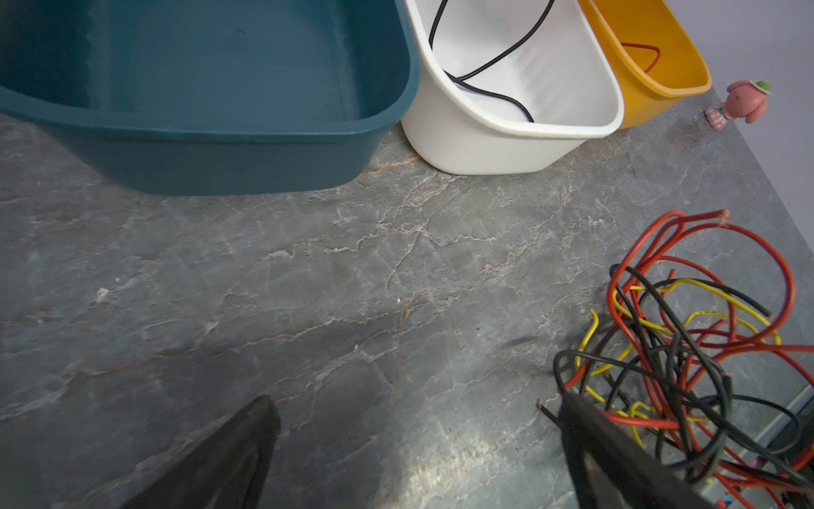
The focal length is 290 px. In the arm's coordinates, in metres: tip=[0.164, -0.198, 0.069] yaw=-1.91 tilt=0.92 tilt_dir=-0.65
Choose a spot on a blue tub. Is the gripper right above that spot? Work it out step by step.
Blue tub: at (196, 96)
Going straight down, the gripper lands at: (365, 402)
Gap right in the picture ≈ -0.106 m
Gap up in the picture ≈ 0.148 m
Picture right, in the arm's axes = (cos(yaw), sin(yaw)) = (cos(-1.91), sin(-1.91)) = (-0.333, -0.943)
Picture up, in the arm's axes = (-sin(yaw), cos(yaw)) = (0.943, -0.333)
Move = gap right * picture right + gap up * picture up = -0.106 * (-0.333, -0.943) + 0.148 * (0.943, -0.333) = (0.175, 0.051) m
New position = tip + move = (0.164, -0.198) + (0.175, 0.051) = (0.339, -0.147) m
Length of the move = sqrt(0.175^2 + 0.051^2) = 0.182 m
Lined up (within 0.02 m)? 0.182 >= 0.02, so no
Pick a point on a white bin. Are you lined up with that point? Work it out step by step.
White bin: at (470, 133)
Going straight down, the gripper lands at: (365, 402)
Gap right in the picture ≈ 0.039 m
Gap up in the picture ≈ 0.129 m
Picture right, in the arm's axes = (cos(yaw), sin(yaw)) = (cos(-1.91), sin(-1.91)) = (-0.333, -0.943)
Picture up, in the arm's axes = (-sin(yaw), cos(yaw)) = (0.943, -0.333)
Move = gap right * picture right + gap up * picture up = 0.039 * (-0.333, -0.943) + 0.129 * (0.943, -0.333) = (0.109, -0.080) m
New position = tip + move = (0.164, -0.198) + (0.109, -0.080) = (0.273, -0.278) m
Length of the move = sqrt(0.109^2 + (-0.080)^2) = 0.135 m
Lined up (within 0.02 m)? 0.135 >= 0.02, so no
